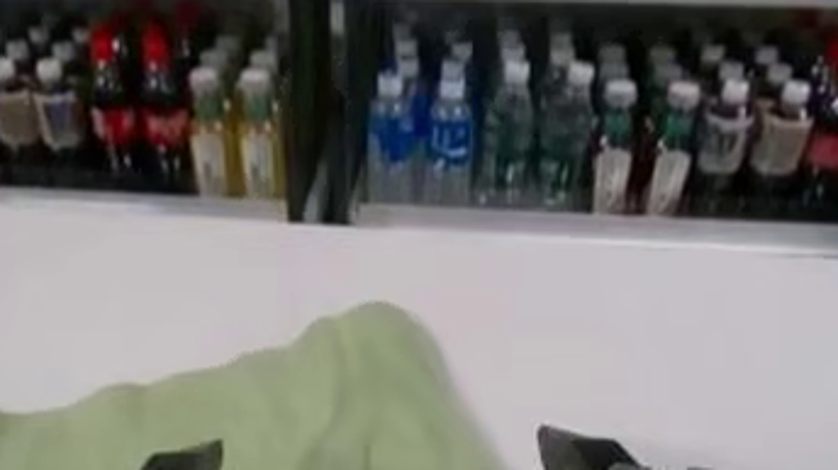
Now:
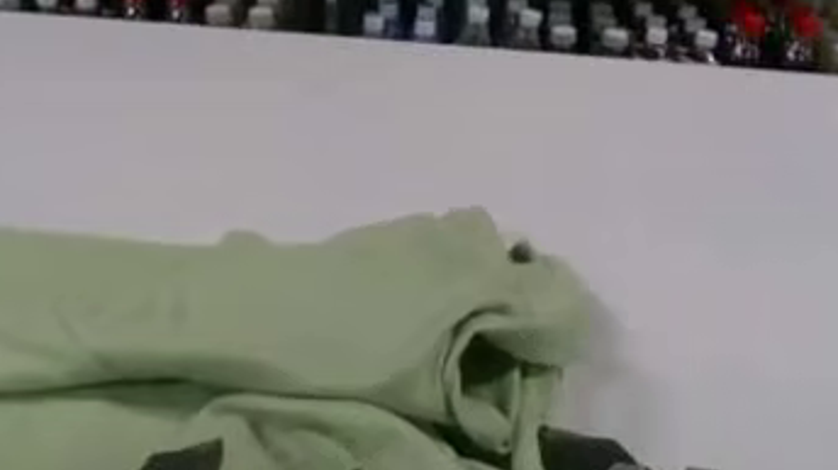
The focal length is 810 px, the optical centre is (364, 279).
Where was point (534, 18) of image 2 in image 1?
[585, 73]
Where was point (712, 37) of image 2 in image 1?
[803, 90]
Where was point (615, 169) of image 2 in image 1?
out of view
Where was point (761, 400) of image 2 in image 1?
out of view
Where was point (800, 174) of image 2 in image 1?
out of view
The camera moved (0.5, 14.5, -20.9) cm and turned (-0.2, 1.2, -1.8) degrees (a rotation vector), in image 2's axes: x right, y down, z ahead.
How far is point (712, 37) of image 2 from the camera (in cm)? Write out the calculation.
In image 1: (803, 90)
Lens distortion: small
Without the rotation = (803, 90) rotated by (0.2, -1.2, 1.8) degrees = (787, 103)
Parallax in x = 787 − 712 = 75 px
Pixels from centre = 787 − 364 = 423 px
Depth = (focal length × move right − pixels from centre × move ahead) / parallax = (810 × 0.5 − 423 × (-20.9)) / 75 = (405 − (-8840.7)) / 75 = 9245.7 / 75 = 123.3 cm
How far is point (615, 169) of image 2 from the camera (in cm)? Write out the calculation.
In image 1: out of view, so can't triangulate
Depth by eye ≈ 42.4 cm
